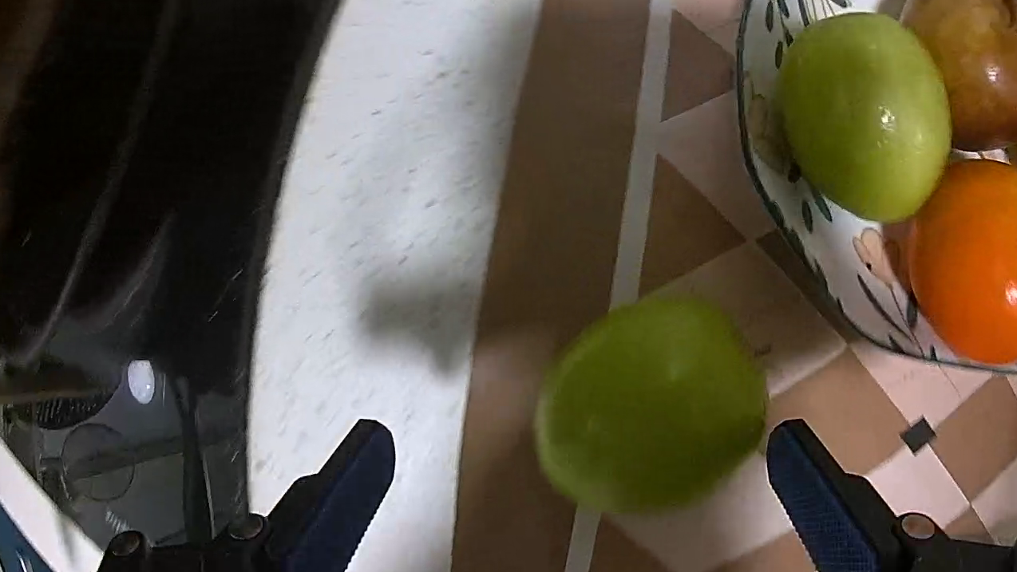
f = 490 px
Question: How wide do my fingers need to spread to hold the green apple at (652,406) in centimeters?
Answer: 6 cm

